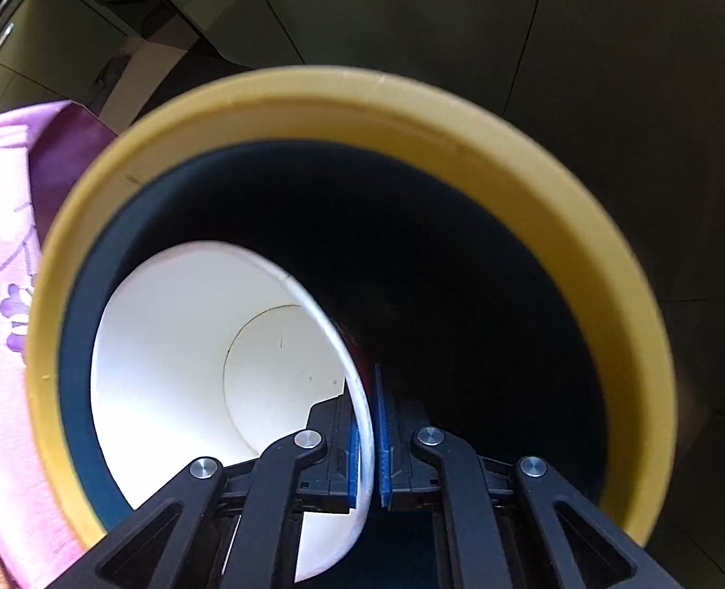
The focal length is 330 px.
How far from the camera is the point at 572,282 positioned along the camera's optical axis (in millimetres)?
64

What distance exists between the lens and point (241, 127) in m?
0.074

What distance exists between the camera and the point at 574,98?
235 mm

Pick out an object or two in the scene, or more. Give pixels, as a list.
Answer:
- white cup (192, 348)

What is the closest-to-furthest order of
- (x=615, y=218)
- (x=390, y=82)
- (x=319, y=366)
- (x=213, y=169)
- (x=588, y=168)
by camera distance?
(x=390, y=82)
(x=213, y=169)
(x=319, y=366)
(x=588, y=168)
(x=615, y=218)

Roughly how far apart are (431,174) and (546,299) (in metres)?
0.043

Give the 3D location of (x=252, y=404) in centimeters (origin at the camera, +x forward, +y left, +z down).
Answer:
(15.8, 5.7, 5.7)

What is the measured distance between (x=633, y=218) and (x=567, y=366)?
394mm

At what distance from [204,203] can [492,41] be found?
32.0cm

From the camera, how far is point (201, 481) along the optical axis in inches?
2.37

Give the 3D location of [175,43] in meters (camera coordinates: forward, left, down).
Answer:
(0.810, 0.693, -0.930)

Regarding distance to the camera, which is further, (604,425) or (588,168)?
(588,168)

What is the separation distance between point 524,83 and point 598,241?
0.327m

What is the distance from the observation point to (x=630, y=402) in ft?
0.188

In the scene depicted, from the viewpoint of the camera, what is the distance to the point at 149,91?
0.883m

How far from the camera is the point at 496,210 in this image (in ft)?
0.228

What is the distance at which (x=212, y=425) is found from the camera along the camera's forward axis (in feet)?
0.501

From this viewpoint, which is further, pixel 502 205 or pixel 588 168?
pixel 588 168
